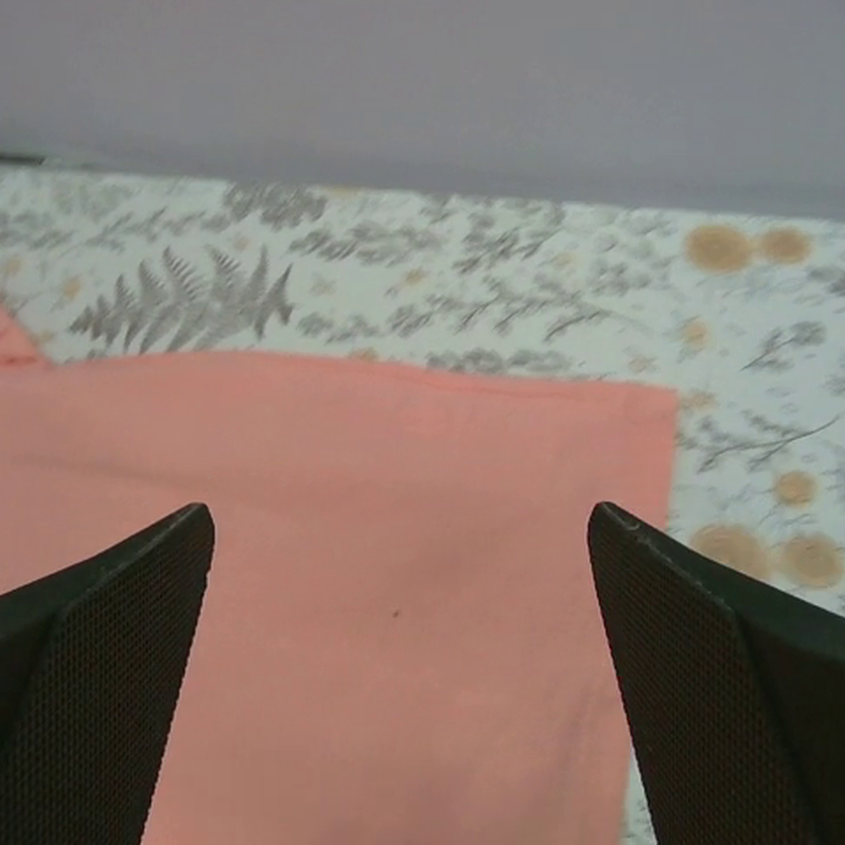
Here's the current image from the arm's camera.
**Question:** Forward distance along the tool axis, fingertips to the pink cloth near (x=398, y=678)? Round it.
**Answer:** 4 centimetres

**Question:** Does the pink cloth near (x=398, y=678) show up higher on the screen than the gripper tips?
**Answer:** no

